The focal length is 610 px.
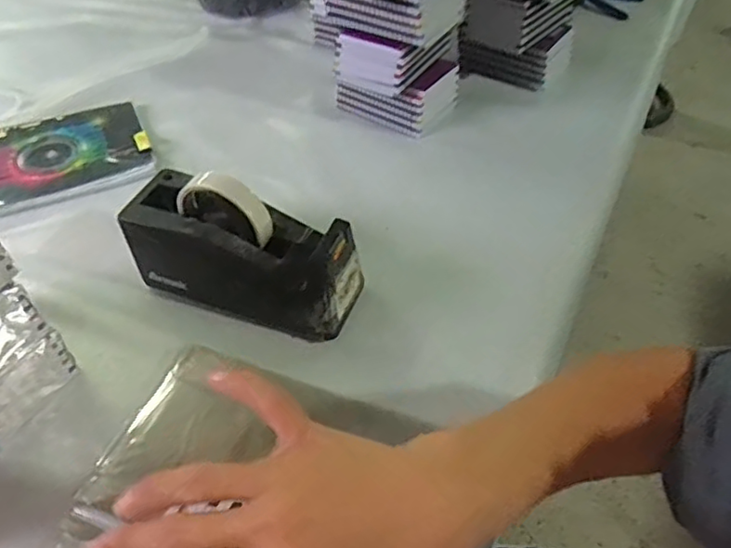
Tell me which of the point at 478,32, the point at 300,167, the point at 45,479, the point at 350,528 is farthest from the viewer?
the point at 478,32

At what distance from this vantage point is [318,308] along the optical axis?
0.511 meters

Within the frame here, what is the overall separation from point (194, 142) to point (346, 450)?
1.873ft

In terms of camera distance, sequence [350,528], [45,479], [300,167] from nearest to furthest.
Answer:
1. [350,528]
2. [45,479]
3. [300,167]

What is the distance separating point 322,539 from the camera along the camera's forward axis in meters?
0.241

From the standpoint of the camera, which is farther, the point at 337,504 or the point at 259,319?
the point at 259,319

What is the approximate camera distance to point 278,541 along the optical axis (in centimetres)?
23.9

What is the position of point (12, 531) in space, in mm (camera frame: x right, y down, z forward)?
(-256, 187, 437)

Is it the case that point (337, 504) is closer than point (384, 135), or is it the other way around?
point (337, 504)

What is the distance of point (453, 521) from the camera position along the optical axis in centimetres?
24.9

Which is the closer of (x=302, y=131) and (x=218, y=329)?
(x=218, y=329)

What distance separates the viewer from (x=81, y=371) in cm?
52.1

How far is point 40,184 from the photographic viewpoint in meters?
0.678

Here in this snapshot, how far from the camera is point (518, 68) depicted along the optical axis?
0.792 m

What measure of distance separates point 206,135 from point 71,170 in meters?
0.161

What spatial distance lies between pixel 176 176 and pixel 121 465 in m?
0.256

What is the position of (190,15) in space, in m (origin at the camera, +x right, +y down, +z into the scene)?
(-0.275, -0.407, 0.969)

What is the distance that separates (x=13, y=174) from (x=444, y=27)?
0.517 meters

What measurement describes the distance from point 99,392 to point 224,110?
43.5 centimetres

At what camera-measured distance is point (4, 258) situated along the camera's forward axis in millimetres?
437

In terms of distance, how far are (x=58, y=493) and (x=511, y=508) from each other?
1.177 feet

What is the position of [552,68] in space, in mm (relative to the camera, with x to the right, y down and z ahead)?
(240, -264, 789)

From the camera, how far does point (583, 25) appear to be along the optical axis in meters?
0.978
